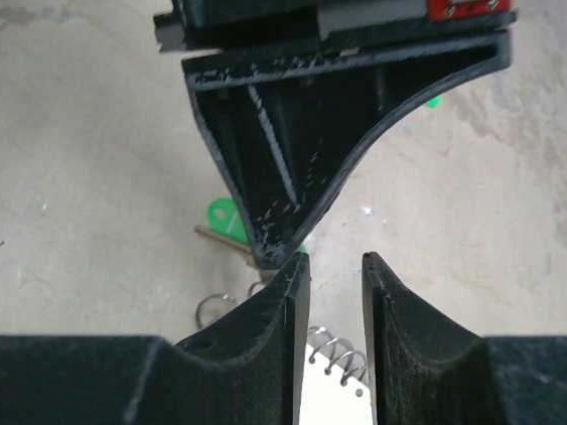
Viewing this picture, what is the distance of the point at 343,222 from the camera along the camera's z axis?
258mm

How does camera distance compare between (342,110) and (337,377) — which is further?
(337,377)

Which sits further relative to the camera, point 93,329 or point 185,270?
point 185,270

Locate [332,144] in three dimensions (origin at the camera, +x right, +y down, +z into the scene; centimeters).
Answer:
(1.7, -2.3, 14.8)

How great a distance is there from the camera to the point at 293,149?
0.154m

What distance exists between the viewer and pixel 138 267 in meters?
0.208

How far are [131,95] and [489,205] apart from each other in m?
0.250

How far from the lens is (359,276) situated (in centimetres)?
24.7

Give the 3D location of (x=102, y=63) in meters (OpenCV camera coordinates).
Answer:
(-0.093, -0.077, 0.242)

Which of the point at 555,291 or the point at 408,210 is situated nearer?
the point at 408,210

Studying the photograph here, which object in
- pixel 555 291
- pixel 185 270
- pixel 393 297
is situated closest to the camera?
pixel 393 297

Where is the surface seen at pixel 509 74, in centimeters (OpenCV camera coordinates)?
(21.5, -13.3, 39.3)

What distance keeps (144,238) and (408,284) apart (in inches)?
5.88

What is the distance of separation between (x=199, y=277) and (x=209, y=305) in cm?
1.4

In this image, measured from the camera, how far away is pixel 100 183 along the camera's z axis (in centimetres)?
21.6

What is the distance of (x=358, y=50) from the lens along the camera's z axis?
118 mm

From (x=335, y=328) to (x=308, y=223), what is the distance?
8.9cm

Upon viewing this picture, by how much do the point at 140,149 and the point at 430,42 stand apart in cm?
16.3

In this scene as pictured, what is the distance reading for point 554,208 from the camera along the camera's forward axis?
340 millimetres

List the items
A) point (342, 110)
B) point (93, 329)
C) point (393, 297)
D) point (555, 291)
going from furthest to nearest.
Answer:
point (555, 291)
point (93, 329)
point (342, 110)
point (393, 297)

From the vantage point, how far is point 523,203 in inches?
12.87

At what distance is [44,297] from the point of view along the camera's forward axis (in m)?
0.190

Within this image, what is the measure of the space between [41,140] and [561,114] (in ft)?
1.430
